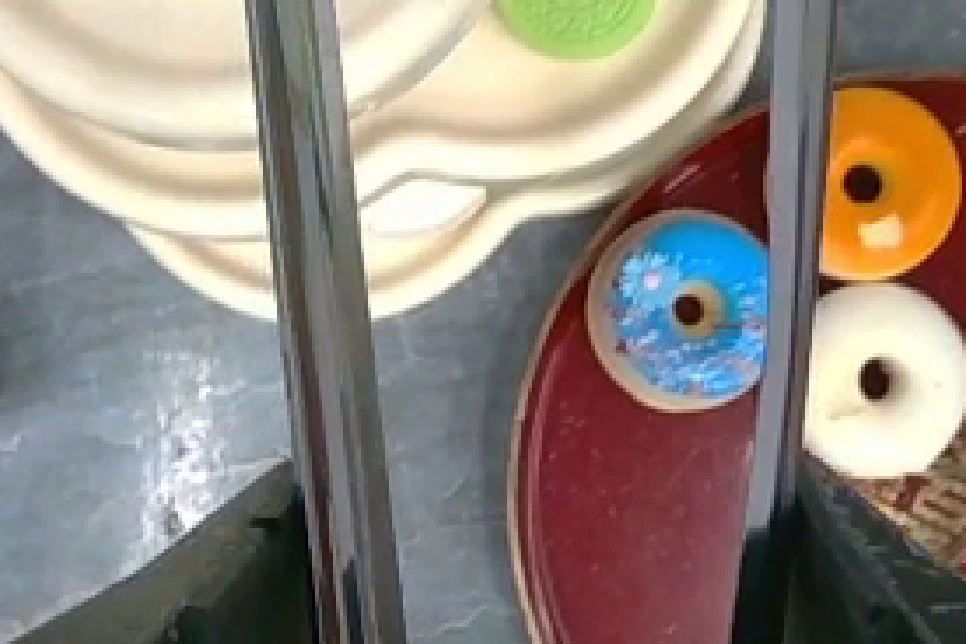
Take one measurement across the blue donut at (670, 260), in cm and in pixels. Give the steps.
Real span: about 6.8 cm
Opposite edges: (682, 211), (682, 407)
Apparent span = 407 - 211 = 196 px
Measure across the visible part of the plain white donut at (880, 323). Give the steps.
Real span: about 6.7 cm
Opposite edges: (889, 285), (889, 477)
Apparent span = 477 - 285 = 192 px
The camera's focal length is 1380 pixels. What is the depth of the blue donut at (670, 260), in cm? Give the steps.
Depth = focal length * real span / apparent span = 1380 * 6.8 / 196 = 47.9 cm
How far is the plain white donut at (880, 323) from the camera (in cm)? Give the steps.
Depth = focal length * real span / apparent span = 1380 * 6.7 / 192 = 48.2 cm
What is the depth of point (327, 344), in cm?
13.2
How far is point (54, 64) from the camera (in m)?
0.245
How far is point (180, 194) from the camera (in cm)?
35.5
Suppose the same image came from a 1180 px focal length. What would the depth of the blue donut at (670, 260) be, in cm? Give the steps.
Depth = focal length * real span / apparent span = 1180 * 6.8 / 196 = 40.9 cm
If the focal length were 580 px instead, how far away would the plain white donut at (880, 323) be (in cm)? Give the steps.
Depth = focal length * real span / apparent span = 580 * 6.7 / 192 = 20.2 cm
